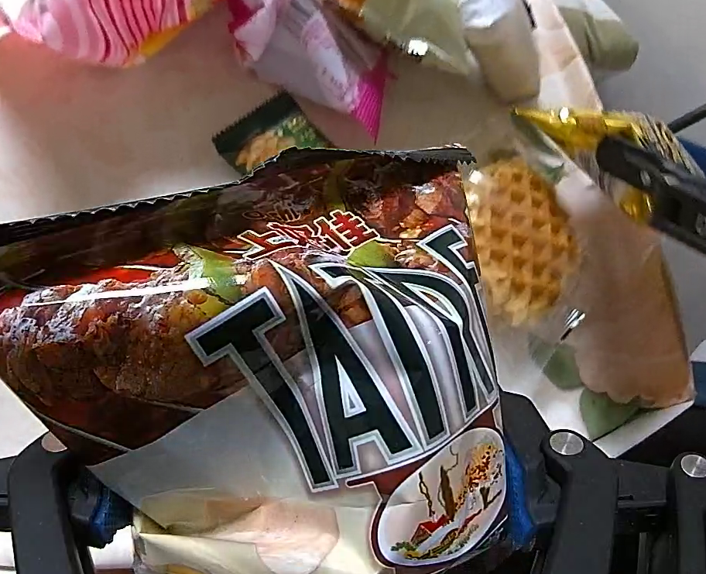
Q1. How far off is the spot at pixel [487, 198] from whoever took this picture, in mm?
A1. Estimated at 250 millimetres.

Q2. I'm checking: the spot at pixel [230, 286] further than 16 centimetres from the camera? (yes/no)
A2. No.

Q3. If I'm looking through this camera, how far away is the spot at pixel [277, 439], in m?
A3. Depth: 0.071 metres.

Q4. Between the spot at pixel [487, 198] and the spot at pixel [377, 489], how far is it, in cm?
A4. My estimate is 20.5 centimetres.

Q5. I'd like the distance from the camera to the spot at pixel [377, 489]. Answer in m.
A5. The depth is 0.073 metres.

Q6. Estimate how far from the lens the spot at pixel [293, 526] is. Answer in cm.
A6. Roughly 7.2 centimetres.

